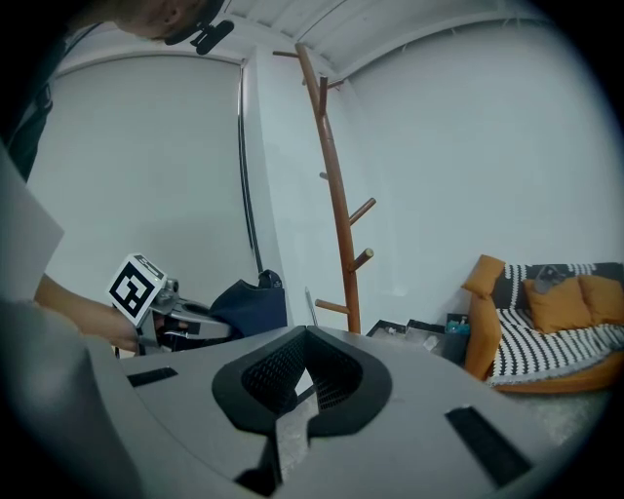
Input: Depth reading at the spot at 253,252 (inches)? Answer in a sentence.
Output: From where the picture was taken, the spot at 253,252 is about 31.3 inches away.
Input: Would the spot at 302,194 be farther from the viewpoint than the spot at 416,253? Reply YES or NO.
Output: NO
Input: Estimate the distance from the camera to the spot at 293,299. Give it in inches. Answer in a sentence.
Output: The spot at 293,299 appears at a camera distance of 27.6 inches.
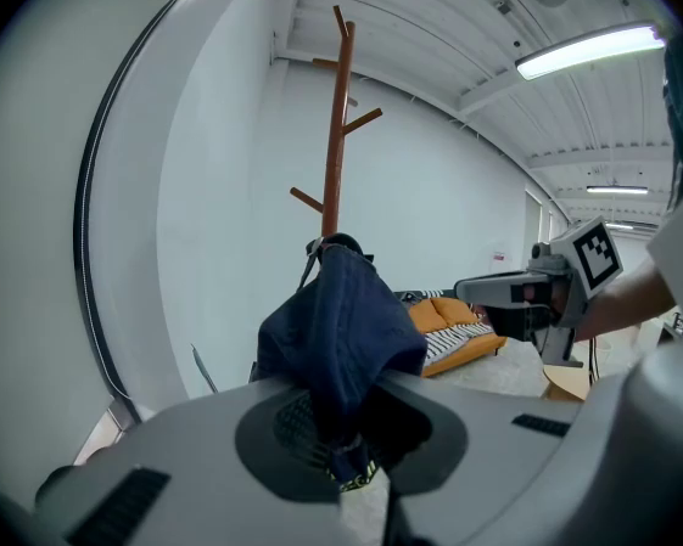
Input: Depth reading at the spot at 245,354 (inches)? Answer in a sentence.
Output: From where the picture was taken, the spot at 245,354 is about 42.2 inches away.
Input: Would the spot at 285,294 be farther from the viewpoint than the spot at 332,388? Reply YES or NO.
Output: YES
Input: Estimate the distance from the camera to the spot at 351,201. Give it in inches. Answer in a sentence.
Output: The spot at 351,201 appears at a camera distance of 53.8 inches.
